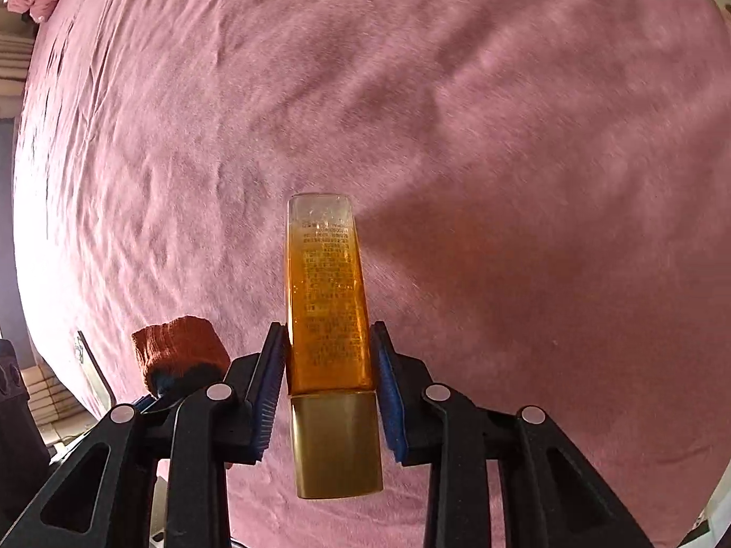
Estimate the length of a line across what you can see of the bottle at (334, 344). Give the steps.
True size ≈ 2.6 cm
Opposite edges: (291, 348), (368, 342)
Size in the image = sqrt((368 - 291)^2 + (348 - 342)^2) = 77 px
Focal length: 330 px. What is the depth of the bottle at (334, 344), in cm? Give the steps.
Depth = focal length * true size / size in the image = 330 * 2.6 / 77 = 11.1 cm
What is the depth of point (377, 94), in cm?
15.3
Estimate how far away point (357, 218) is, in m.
0.164
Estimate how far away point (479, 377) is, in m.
0.139
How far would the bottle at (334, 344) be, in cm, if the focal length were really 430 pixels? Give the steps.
Depth = focal length * true size / size in the image = 430 * 2.6 / 77 = 14.5 cm
